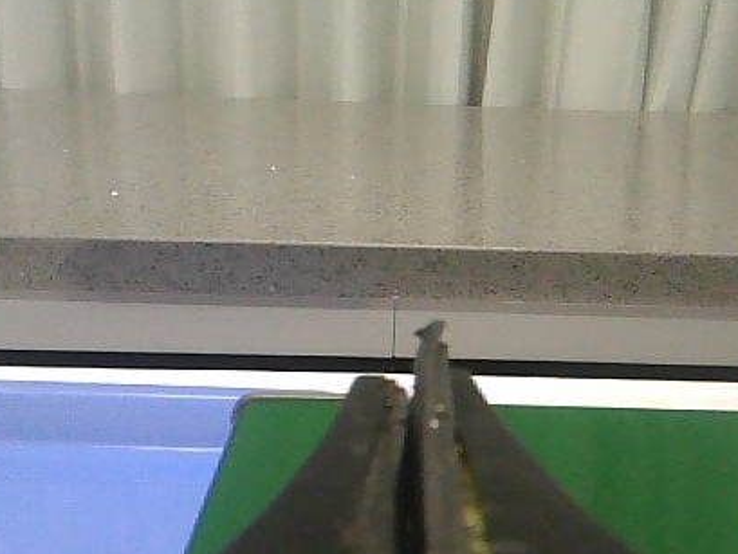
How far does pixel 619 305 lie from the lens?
0.607 m

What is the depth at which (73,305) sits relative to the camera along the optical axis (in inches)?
24.11

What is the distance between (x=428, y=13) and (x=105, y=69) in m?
0.439

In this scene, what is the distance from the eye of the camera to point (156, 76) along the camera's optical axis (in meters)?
1.194

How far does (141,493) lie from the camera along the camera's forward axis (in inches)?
18.95

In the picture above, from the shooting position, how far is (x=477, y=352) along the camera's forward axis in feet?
2.040

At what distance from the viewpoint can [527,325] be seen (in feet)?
2.013

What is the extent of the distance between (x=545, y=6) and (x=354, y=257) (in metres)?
0.680

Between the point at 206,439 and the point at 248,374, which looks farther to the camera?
the point at 248,374

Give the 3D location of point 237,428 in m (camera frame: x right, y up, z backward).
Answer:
(-0.060, -0.070, -0.417)

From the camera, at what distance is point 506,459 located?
9.1cm

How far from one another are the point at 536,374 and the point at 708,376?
12.3 cm

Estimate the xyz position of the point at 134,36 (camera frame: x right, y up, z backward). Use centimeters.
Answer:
(-31.0, 31.8, -117.6)

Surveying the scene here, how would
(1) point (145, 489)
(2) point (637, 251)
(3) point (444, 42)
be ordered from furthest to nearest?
(3) point (444, 42), (2) point (637, 251), (1) point (145, 489)

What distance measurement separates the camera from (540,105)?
1.180 m

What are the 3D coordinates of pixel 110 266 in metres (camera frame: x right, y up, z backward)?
(-0.172, 0.008, -0.601)

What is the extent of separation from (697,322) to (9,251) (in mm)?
469

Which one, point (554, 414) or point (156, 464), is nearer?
point (554, 414)

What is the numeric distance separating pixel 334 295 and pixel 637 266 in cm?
20.7

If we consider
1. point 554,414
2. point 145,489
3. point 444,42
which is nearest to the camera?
point 554,414

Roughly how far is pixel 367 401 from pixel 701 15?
1.156 meters

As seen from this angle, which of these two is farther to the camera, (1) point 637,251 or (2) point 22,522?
(1) point 637,251

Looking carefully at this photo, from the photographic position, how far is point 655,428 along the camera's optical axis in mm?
424
